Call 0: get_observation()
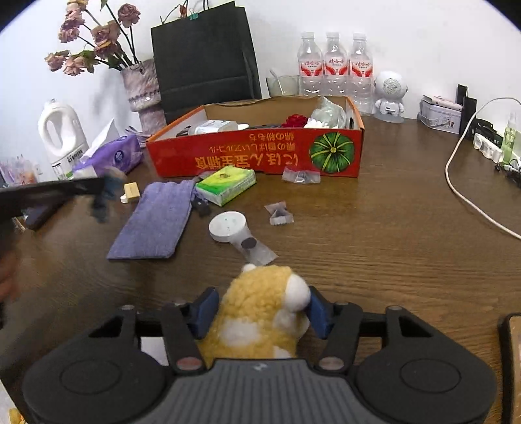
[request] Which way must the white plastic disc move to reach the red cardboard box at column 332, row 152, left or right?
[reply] right
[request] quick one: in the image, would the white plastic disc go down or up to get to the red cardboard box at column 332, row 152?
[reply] up
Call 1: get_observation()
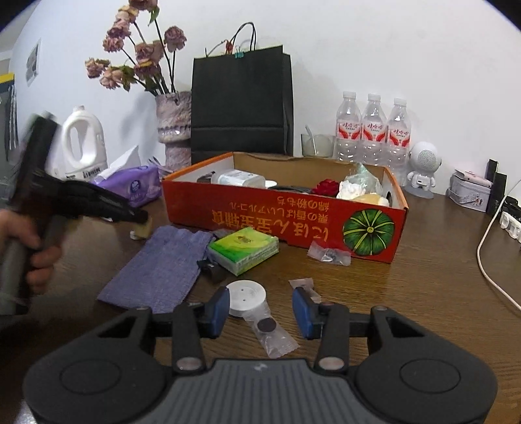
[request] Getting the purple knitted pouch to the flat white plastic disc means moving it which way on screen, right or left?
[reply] right
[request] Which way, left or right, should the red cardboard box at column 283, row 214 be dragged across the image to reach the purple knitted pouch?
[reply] left
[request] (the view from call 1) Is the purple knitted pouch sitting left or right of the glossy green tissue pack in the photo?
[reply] left
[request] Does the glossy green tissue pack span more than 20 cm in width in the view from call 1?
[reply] no
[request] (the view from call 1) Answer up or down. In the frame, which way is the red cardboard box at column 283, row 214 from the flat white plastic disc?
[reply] up
